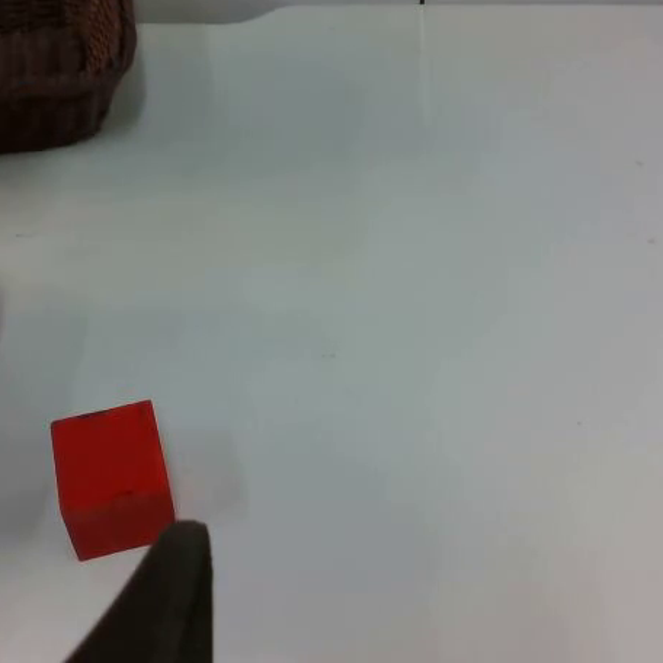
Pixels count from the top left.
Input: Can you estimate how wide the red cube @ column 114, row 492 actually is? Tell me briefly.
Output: 47 mm
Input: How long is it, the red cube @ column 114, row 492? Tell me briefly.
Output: close to 66 mm
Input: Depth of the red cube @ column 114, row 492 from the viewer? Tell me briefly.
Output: Its depth is about 388 mm.
